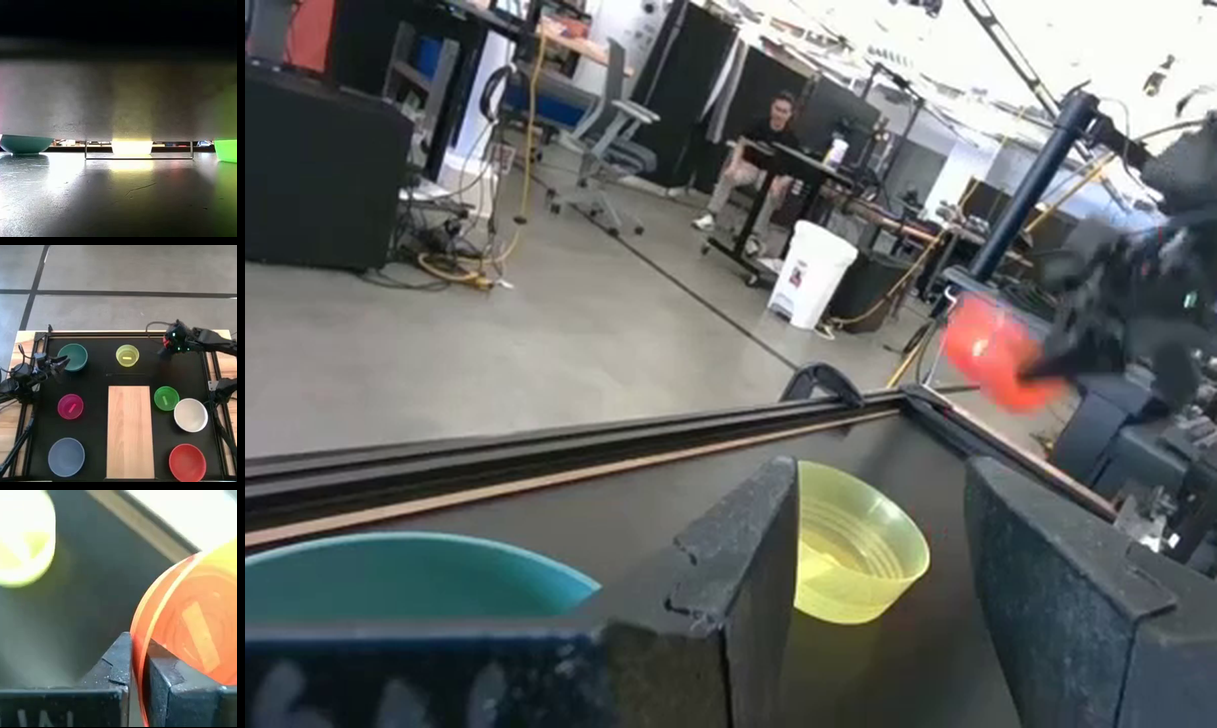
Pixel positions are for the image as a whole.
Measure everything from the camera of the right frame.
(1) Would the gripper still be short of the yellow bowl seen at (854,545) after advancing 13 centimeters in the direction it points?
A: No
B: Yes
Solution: B
